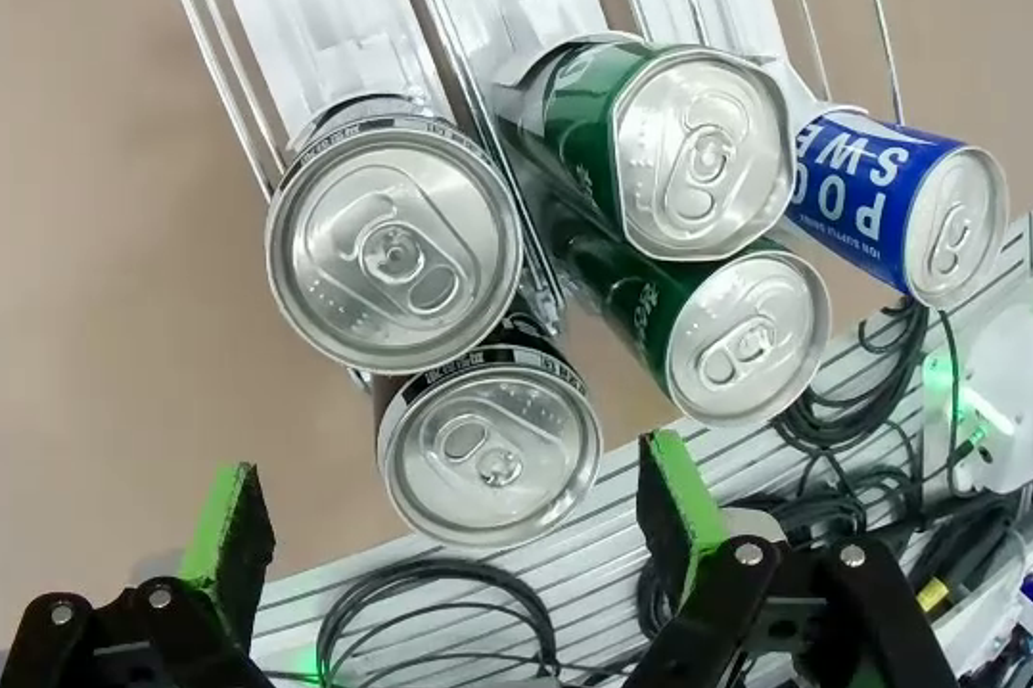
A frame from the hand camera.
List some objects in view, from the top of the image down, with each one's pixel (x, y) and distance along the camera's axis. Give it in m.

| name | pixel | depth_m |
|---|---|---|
| green beverage can | [685, 152] | 0.150 |
| blue beverage can | [922, 213] | 0.171 |
| green beverage can | [738, 338] | 0.169 |
| black cable coil | [813, 424] | 0.539 |

